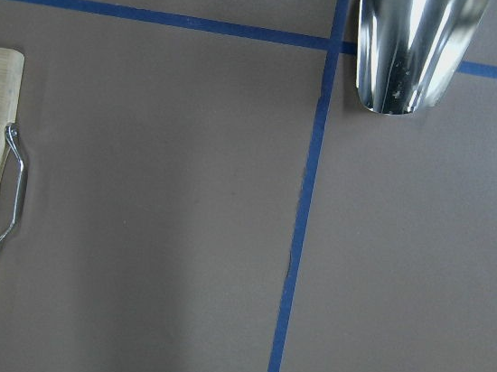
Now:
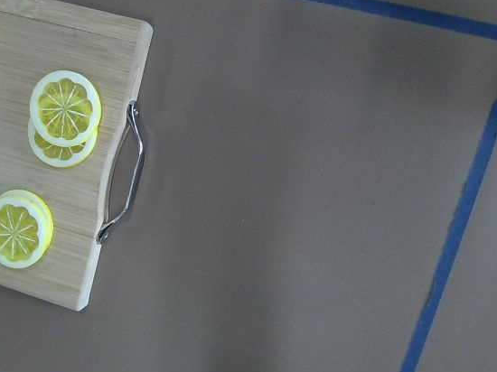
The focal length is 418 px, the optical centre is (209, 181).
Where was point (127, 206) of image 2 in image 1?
[14, 221]
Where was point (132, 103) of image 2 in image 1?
[9, 125]
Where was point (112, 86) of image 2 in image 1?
out of view
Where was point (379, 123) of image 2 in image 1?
[230, 125]
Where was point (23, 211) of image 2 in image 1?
out of view
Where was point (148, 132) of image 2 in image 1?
[29, 150]
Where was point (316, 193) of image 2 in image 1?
[186, 190]
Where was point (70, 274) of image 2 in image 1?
out of view
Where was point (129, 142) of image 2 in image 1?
[11, 161]
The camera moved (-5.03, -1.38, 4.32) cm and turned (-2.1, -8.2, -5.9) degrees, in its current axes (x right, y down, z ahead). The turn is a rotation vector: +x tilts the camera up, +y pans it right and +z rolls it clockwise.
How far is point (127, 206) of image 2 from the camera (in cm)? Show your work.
In image 1: (14, 221)
Lens distortion: small
Corrected for the turn = (14, 221) rotated by (2.1, 8.2, 5.9) degrees = (81, 188)
Shift in x = 81 − 127 = -46 px
Pixels from centre = 81 − 209 = -128 px
Depth = (focal length × move right − pixels from centre × move ahead) / shift = (418 × (-5.03) − (-128) × 4.32) / (-46) = (-2102.54 − (-552.96)) / (-46) = -1549.58 / (-46) = 33.7 cm
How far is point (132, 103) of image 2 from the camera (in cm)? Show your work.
In image 1: (9, 125)
Lens distortion: small
Corrected for the turn = (9, 125) rotated by (2.1, 8.2, 5.9) degrees = (84, 96)
Shift in x = 84 − 132 = -48 px
Pixels from centre = 84 − 209 = -125 px
Depth = (focal length × move right − pixels from centre × move ahead) / shift = (418 × (-5.03) − (-125) × 4.32) / (-48) = (-2102.54 − (-540)) / (-48) = -1562.54 / (-48) = 32.6 cm
